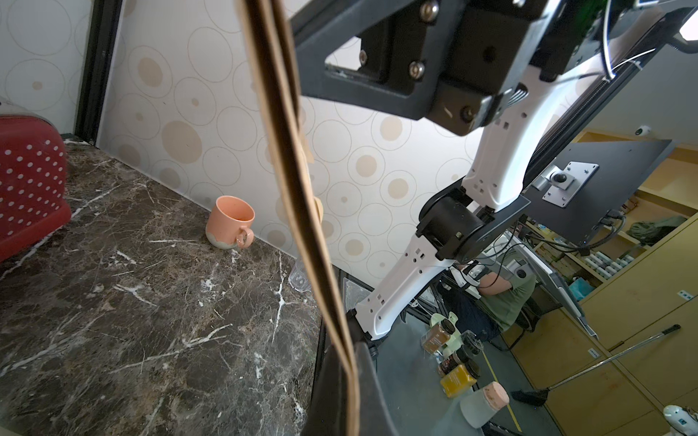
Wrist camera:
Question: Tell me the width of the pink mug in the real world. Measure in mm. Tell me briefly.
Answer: The true width of the pink mug is 102mm.

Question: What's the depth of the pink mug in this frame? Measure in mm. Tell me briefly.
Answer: The distance from the camera to the pink mug is 550mm.

